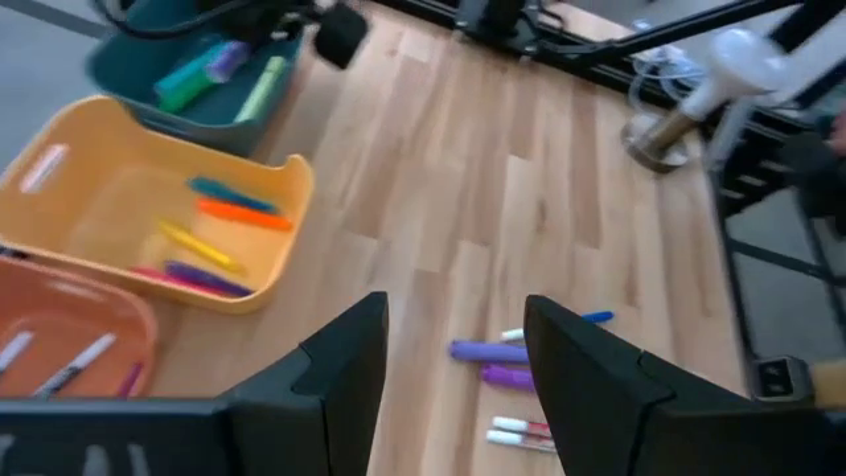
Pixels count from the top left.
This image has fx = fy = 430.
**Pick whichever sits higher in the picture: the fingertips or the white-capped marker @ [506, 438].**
The fingertips.

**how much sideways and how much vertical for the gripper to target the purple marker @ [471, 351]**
3.2 cm right, then 18.0 cm down.

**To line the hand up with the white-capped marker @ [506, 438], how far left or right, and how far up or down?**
6.2 cm right, then 24.2 cm down.

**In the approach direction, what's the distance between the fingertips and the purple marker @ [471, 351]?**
Approx. 24.9 cm.

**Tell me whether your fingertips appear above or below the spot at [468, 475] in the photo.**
Above.

